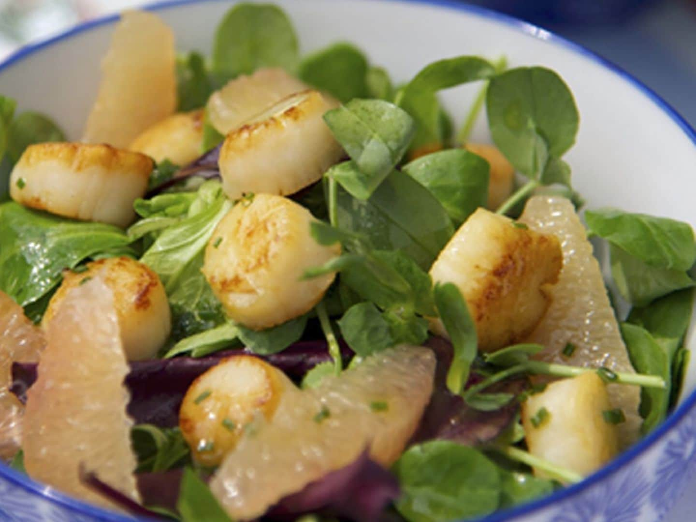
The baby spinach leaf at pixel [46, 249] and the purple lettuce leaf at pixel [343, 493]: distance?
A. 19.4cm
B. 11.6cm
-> B. 11.6cm
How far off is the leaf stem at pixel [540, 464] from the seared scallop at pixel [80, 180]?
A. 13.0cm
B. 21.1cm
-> A. 13.0cm
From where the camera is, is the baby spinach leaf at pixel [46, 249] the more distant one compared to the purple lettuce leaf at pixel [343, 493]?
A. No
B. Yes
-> B. Yes
